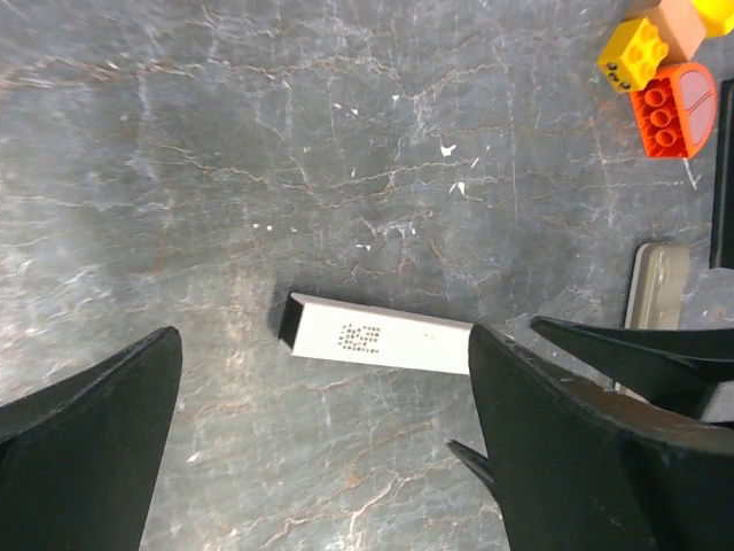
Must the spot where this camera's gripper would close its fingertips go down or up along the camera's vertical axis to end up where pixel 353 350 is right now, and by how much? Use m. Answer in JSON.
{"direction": "down", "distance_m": 0.022}

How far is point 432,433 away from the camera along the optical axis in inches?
13.49

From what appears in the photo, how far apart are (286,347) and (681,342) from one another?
0.20 metres

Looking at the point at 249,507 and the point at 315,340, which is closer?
the point at 315,340

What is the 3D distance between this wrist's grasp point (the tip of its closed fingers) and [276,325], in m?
0.13

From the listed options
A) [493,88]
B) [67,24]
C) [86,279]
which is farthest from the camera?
[493,88]

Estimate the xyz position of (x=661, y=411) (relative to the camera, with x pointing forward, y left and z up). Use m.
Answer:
(0.091, -0.052, -0.024)

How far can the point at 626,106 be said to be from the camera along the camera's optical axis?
36.4 cm

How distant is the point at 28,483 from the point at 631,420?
9.4 cm

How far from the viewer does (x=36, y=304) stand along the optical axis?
0.21m

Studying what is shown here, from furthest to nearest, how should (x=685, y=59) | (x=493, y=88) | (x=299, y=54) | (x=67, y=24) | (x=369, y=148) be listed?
(x=685, y=59) → (x=493, y=88) → (x=369, y=148) → (x=299, y=54) → (x=67, y=24)

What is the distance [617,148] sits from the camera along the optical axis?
0.37 m

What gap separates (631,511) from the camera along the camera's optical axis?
0.07 metres

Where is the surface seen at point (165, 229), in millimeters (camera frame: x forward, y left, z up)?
(231, 97, 22)

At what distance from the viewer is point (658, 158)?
1.291 feet

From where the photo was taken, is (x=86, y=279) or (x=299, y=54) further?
(x=299, y=54)

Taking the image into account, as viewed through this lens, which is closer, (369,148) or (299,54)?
(299,54)

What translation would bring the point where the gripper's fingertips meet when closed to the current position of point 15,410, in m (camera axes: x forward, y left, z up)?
(-0.066, 0.049, -0.005)

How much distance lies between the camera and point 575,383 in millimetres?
102

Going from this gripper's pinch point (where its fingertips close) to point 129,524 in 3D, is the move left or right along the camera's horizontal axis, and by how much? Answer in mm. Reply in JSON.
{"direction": "left", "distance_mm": 39}

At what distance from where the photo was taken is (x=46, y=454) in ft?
0.24

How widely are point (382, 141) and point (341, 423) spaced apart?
6.65 inches

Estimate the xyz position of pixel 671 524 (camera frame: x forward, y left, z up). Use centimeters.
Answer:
(6.4, -3.8, -3.1)

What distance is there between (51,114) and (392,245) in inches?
7.23

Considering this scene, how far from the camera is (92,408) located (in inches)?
3.49

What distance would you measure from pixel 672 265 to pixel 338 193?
11.02 inches

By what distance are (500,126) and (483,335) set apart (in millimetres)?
214
